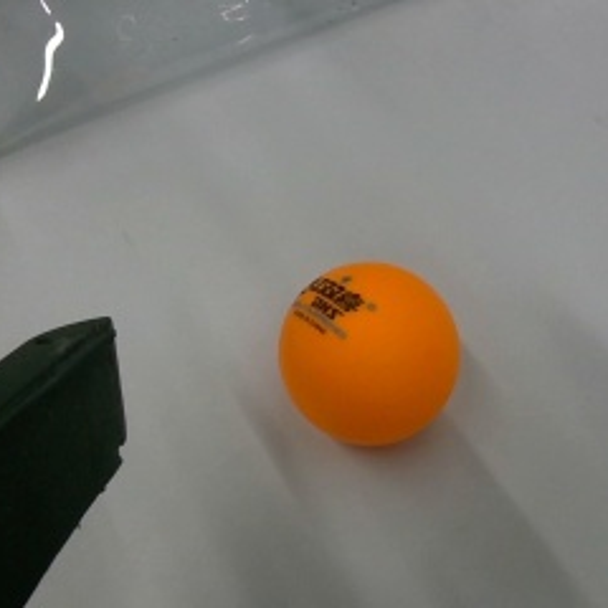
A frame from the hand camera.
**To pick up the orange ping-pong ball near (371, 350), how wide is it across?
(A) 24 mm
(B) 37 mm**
B

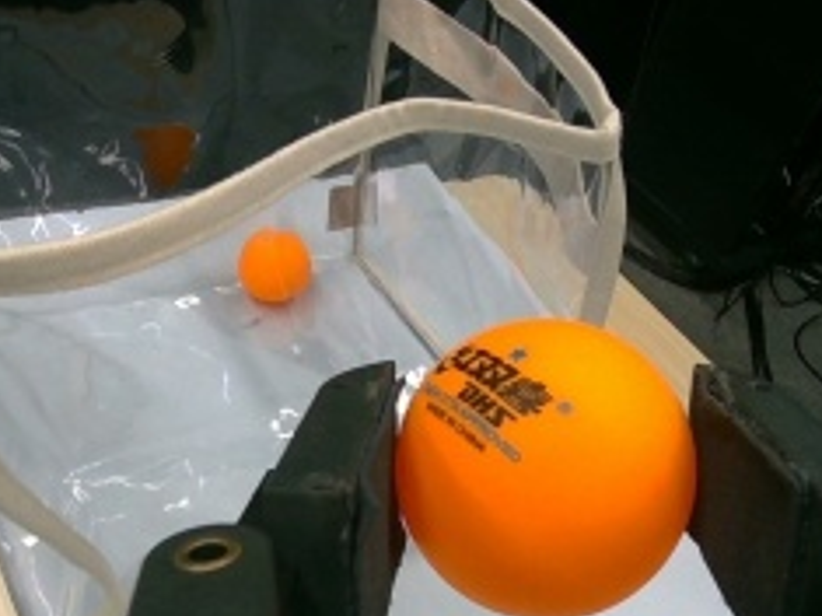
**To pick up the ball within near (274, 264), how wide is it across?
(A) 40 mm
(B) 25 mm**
A

